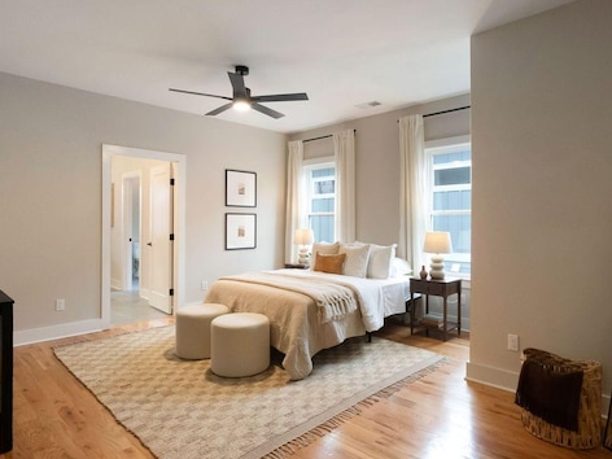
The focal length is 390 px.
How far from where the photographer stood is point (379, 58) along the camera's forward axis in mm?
3510

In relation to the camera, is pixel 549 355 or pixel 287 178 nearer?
pixel 549 355

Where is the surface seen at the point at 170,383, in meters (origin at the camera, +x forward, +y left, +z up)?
(3.12, 1.02, -1.17)

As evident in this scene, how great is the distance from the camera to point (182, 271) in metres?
5.47

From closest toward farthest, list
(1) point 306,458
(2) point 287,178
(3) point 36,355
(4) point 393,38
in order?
(1) point 306,458
(4) point 393,38
(3) point 36,355
(2) point 287,178

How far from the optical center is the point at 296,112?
5.24 m

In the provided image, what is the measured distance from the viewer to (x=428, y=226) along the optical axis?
190 inches

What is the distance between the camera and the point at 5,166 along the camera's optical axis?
163 inches

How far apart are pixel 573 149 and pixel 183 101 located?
4.23 meters

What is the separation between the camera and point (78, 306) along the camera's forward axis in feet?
15.2

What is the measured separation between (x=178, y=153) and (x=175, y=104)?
0.64m

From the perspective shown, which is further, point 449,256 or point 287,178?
point 287,178

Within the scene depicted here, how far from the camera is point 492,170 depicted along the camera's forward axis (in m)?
2.94

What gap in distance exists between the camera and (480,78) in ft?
9.81

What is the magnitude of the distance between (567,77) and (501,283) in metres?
1.53

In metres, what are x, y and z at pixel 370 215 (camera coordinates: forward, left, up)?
(5.38, -0.90, 0.19)

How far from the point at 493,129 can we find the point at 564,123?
491mm

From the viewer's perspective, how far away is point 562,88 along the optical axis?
2575 millimetres

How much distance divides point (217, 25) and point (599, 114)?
276 cm

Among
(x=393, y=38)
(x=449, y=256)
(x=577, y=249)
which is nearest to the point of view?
(x=577, y=249)

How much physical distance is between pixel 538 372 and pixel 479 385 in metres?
0.72

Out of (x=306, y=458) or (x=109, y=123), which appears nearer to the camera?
(x=306, y=458)

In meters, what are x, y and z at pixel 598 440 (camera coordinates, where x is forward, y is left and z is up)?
(2.19, -1.70, -1.22)
